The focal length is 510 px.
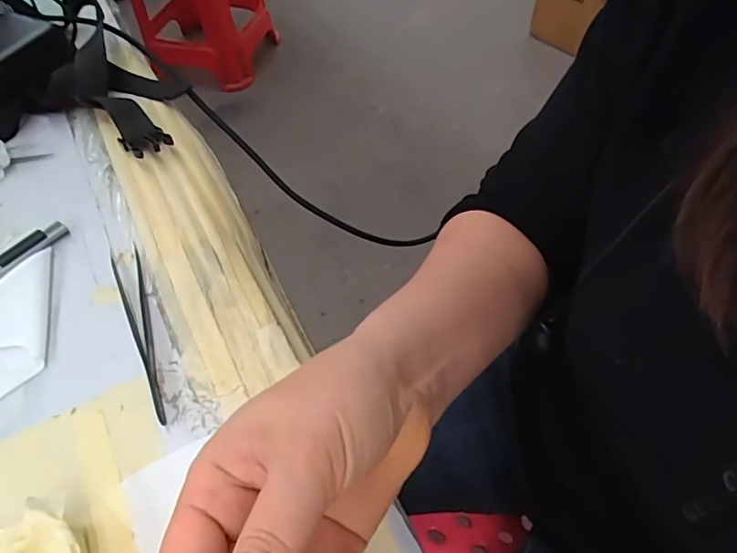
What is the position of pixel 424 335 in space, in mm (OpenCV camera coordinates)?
(25, 26, 227)

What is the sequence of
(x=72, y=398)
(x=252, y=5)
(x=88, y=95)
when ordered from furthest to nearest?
(x=252, y=5)
(x=88, y=95)
(x=72, y=398)

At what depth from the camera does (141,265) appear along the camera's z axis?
32.6 cm

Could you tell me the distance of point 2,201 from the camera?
1.210 feet

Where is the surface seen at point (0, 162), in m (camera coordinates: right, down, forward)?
(-0.271, -0.084, 0.379)

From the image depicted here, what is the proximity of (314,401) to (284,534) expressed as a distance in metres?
0.041

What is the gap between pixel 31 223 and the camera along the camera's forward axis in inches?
14.09

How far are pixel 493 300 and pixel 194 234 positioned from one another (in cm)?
19.1

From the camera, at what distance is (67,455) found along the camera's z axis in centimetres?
25.8

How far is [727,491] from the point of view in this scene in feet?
0.640

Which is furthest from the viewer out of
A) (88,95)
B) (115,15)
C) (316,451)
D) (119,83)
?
(115,15)

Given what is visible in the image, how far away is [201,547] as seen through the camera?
0.164m

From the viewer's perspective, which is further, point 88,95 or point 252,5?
point 252,5

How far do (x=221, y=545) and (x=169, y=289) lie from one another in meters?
0.180

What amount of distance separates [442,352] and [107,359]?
0.624 feet

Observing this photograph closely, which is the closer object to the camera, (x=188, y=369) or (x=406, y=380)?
(x=406, y=380)

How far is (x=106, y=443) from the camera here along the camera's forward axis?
10.25 inches

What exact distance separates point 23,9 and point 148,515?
48.3 cm

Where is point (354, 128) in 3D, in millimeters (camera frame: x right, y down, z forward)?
(-48, -503, 1744)

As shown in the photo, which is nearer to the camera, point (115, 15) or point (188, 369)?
point (188, 369)

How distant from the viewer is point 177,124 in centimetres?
40.0

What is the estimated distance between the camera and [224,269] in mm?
320

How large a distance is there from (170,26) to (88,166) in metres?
1.799
